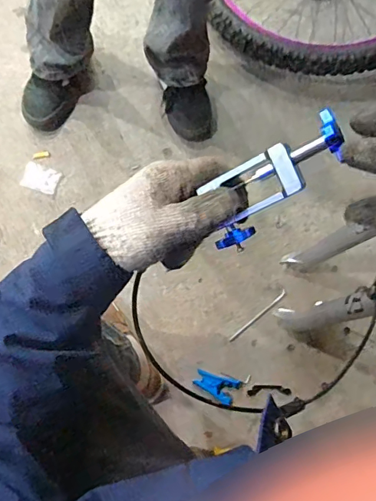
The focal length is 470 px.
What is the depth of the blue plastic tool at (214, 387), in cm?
93.1
